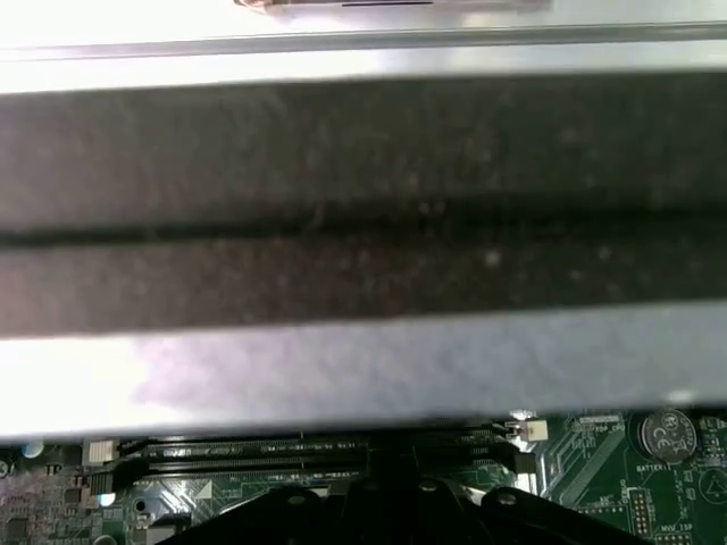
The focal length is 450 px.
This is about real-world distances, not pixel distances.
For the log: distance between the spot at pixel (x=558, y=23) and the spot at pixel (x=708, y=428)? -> In the real scene, the spot at pixel (x=558, y=23) and the spot at pixel (x=708, y=428) are separated by 19.4 cm, point to point.
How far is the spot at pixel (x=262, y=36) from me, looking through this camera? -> Measured from the camera, the spot at pixel (x=262, y=36) is 21.7 cm away.
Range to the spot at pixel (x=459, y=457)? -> The depth of the spot at pixel (x=459, y=457) is 16.2 cm.
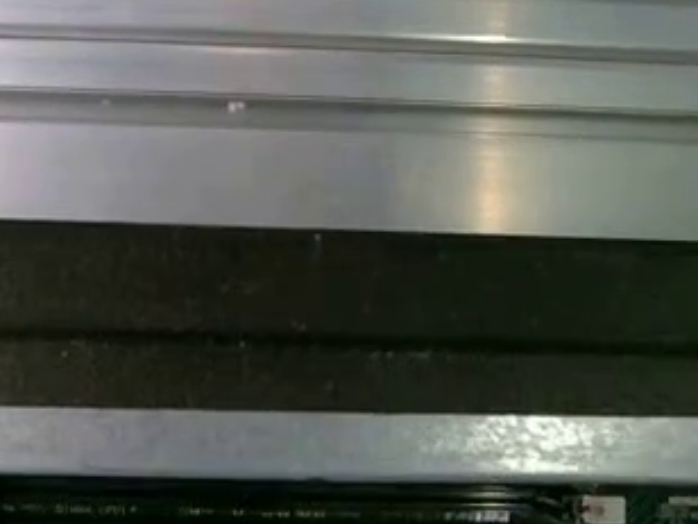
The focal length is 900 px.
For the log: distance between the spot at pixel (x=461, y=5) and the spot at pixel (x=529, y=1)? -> In the real scene, the spot at pixel (x=461, y=5) and the spot at pixel (x=529, y=1) are separated by 2.0 cm, point to point.
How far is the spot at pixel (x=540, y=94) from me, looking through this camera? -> Measured from the camera, the spot at pixel (x=540, y=94) is 26.5 cm away.
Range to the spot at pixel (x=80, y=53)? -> The depth of the spot at pixel (x=80, y=53) is 23.9 cm.
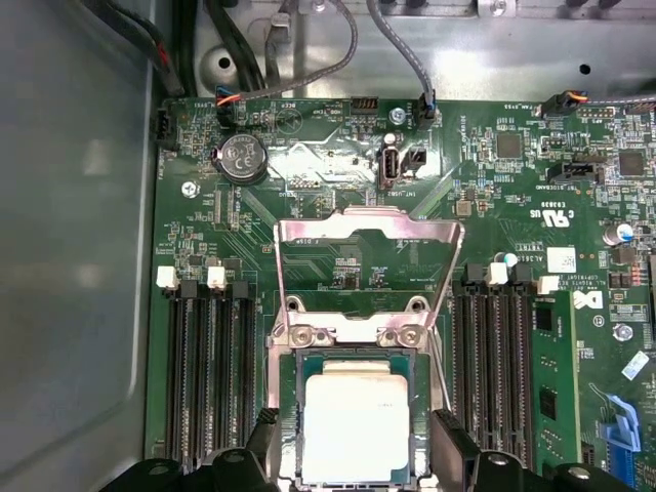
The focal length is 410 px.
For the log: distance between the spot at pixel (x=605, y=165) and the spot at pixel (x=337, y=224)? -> In the real scene, the spot at pixel (x=605, y=165) and the spot at pixel (x=337, y=224) are separated by 14.4 cm, point to point.
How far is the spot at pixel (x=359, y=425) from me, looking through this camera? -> Measured from the camera, the spot at pixel (x=359, y=425) is 16.7 cm away.
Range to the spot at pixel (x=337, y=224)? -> The depth of the spot at pixel (x=337, y=224) is 12.7 cm.
